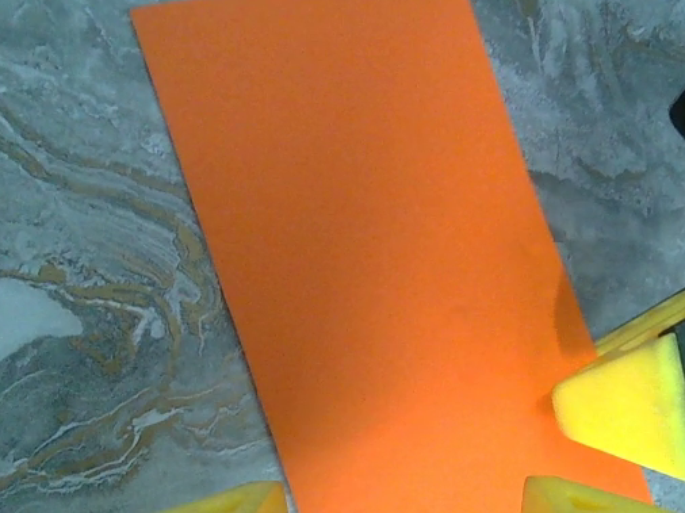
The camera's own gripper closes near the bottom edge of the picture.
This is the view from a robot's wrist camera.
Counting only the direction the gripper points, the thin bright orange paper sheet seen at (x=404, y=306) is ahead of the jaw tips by 8cm.
